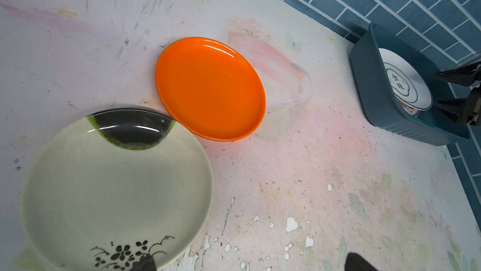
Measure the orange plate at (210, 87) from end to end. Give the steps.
Physical size ≈ 15.1 cm
Endpoints: (162, 52), (258, 125)
Size in the image = sqrt((258 - 162)^2 + (125 - 52)^2) = 121 px
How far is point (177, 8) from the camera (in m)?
0.299
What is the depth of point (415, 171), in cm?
46.3
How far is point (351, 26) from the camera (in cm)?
52.7
